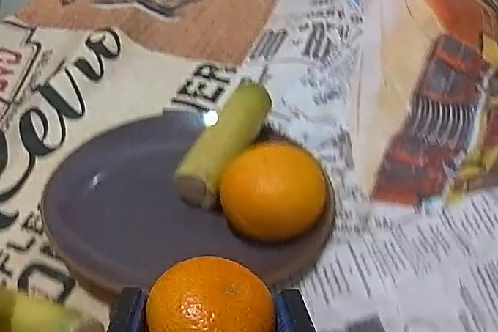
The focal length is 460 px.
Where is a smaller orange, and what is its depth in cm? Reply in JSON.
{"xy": [274, 186], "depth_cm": 26.2}
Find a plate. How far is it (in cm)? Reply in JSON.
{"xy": [116, 215], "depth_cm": 30.4}
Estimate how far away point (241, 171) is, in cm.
27.5
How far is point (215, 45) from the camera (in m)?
0.477
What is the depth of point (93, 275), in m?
0.239
